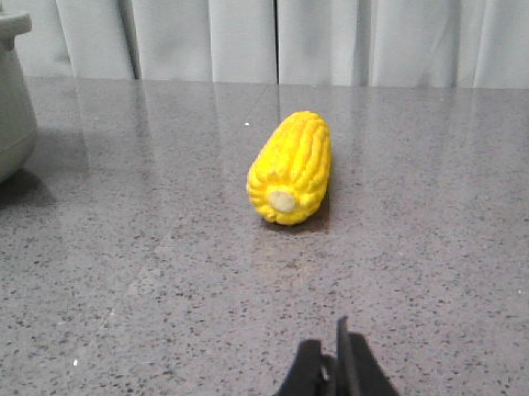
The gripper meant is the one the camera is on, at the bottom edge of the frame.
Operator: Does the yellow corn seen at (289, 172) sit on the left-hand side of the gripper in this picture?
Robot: Yes.
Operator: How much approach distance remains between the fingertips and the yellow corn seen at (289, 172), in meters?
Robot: Approximately 0.23 meters.
